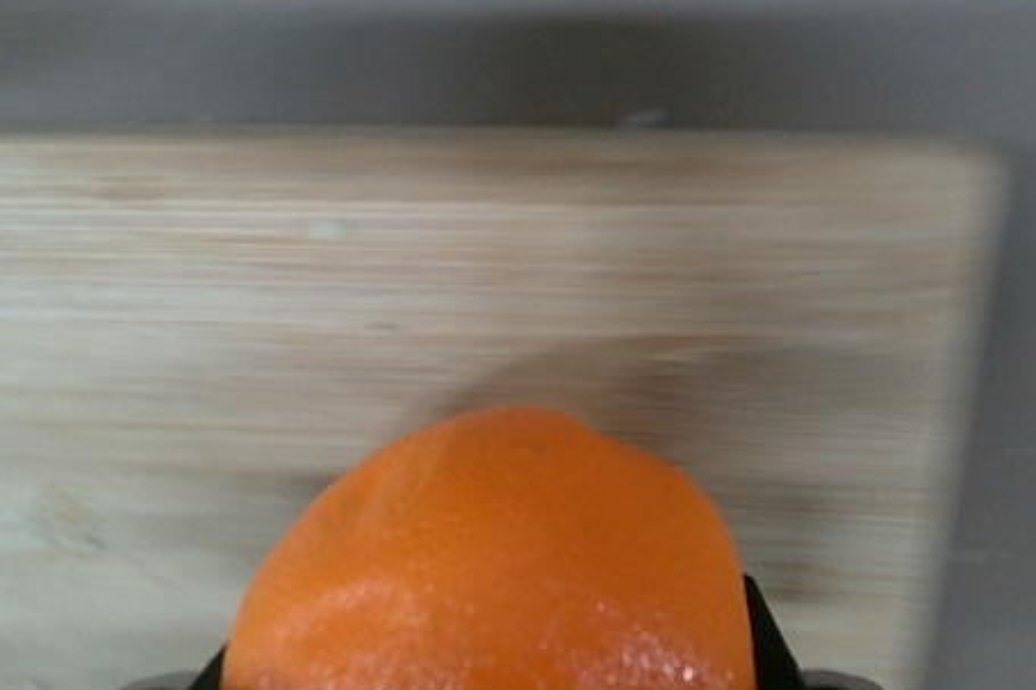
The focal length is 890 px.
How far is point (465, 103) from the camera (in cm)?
16.2
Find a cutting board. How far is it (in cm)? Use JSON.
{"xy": [117, 347], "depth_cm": 16.7}
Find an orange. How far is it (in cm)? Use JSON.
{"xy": [497, 625], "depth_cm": 10.3}
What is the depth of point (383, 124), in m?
0.16
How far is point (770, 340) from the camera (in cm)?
15.9
